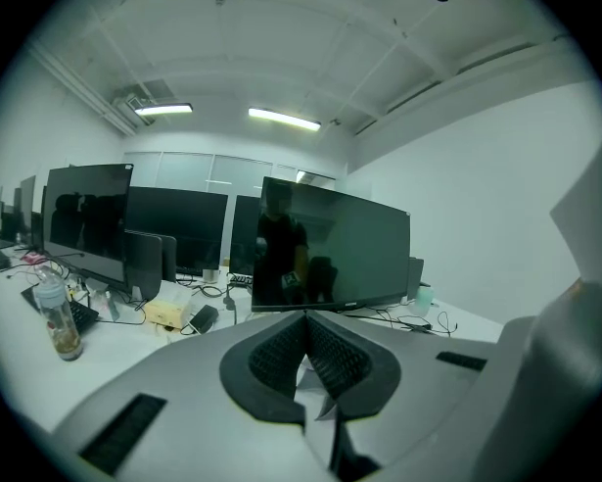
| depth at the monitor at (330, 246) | 17 in |
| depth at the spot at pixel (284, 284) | 16 in |
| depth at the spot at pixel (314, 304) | 16 in |
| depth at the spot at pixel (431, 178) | 54 in |
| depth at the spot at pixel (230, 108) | 92 in |
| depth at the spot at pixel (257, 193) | 114 in |
